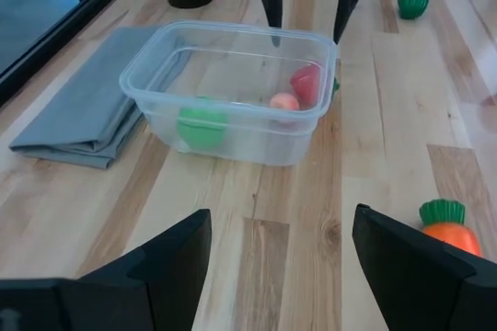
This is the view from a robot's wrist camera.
the grey cloth near (82, 127) offset from gripper (L/R) (mm) = left by 184
forward distance from the fingertips along the gripper's pointing direction to the grey cloth near (82, 127) (mm) = 201
required lateral move for the red strawberry = right
the red strawberry distance from lens (mm) = 312
Image-frame vertical shift to point the jaws at the red strawberry = up
